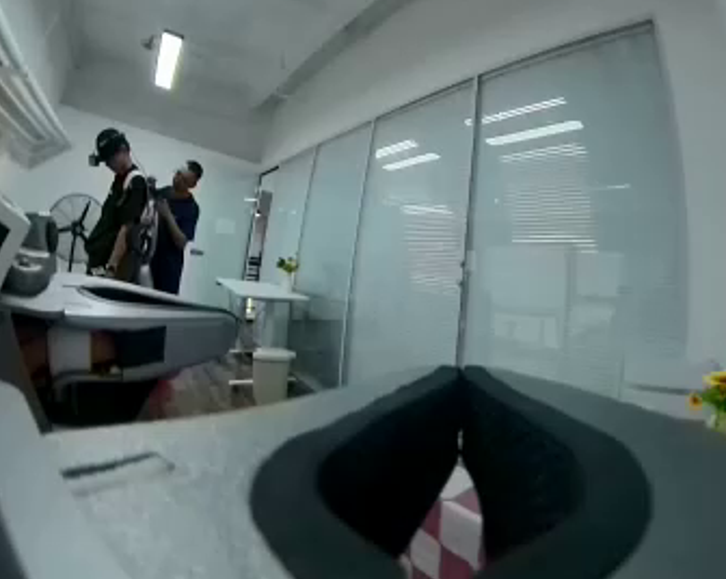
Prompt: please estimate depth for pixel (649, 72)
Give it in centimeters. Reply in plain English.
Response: From where the picture was taken, pixel (649, 72) is about 82.6 cm away.

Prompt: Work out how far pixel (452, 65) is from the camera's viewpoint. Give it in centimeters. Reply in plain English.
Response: Measured from the camera, pixel (452, 65) is 178.2 cm away.

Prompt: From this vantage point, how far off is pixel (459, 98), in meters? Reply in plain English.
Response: Pixel (459, 98) is at a depth of 1.758 m.

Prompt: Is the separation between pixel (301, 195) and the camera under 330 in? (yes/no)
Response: Yes.

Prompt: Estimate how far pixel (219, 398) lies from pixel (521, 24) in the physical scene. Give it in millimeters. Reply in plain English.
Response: The distance from pixel (521, 24) to pixel (219, 398) is 3342 mm.

